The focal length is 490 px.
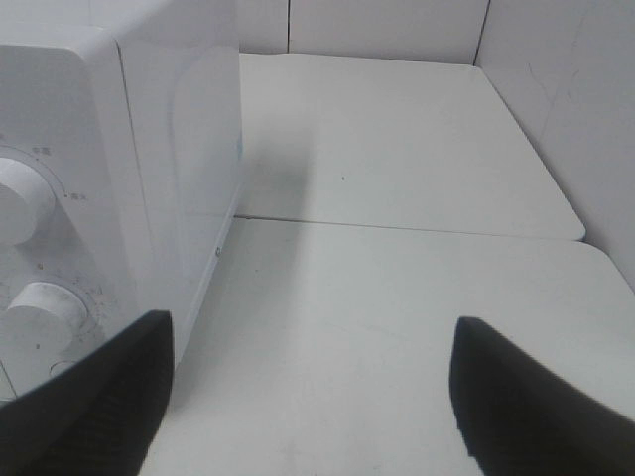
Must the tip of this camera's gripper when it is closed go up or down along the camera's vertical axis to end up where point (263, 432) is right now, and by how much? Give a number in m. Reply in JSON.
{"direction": "down", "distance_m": 0.109}

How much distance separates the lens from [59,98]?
0.662ft

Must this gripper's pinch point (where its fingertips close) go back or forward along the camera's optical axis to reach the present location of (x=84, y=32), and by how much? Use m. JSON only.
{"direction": "forward", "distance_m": 0.086}

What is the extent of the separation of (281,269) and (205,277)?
0.263 feet

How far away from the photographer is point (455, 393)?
11.8 cm

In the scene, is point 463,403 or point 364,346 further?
point 364,346

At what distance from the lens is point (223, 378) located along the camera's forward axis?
0.36m

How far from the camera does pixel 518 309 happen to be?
439 millimetres

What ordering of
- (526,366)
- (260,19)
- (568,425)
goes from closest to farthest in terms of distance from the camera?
1. (568,425)
2. (526,366)
3. (260,19)

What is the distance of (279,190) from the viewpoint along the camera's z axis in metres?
0.57

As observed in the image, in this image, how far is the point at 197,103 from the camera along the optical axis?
0.35 meters

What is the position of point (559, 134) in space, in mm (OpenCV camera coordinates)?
(295, -104, 612)

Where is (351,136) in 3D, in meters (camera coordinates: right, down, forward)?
(0.047, -0.117, 0.694)

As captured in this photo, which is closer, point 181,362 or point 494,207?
point 181,362

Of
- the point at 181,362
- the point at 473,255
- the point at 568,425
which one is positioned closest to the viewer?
the point at 568,425

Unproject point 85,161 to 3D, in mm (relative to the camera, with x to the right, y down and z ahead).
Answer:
(-101, -25, 218)

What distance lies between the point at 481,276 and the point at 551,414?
1.349 feet

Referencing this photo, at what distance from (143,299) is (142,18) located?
14.6cm

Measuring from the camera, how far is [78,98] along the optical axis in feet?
0.66

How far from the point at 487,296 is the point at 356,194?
19.0 cm

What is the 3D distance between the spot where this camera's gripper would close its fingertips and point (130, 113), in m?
0.17

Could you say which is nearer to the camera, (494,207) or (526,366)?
(526,366)

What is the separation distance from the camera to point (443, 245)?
0.51 meters

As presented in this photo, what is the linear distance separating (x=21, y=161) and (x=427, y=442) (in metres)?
0.29

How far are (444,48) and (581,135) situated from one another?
0.43 m

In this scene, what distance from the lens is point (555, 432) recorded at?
0.08 meters

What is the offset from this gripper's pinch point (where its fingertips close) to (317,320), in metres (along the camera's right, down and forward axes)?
(-0.001, 0.053, 0.292)
